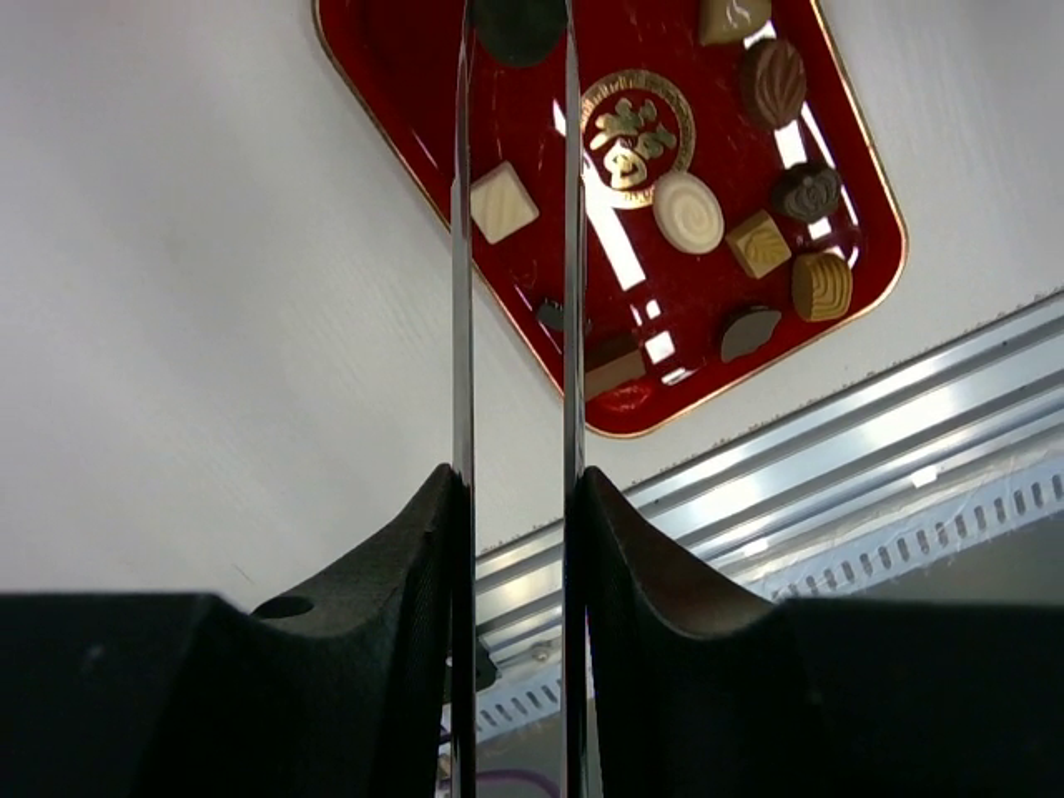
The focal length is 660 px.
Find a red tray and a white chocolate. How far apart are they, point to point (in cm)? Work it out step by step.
Red tray: pixel (393, 50), depth ≈ 26.0 cm
White chocolate: pixel (501, 203), depth ≈ 27.2 cm
Offset across the image ≈ 7.3 cm
Depth offset = 27.2 − 26.0 = 1.2 cm
Distance = √(offset across the image² + depth offset²) = √(7.3² + 1.2²) = 7.4 cm
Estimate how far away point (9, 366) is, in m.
0.317
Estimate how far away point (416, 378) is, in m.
0.324
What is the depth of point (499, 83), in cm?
26.8
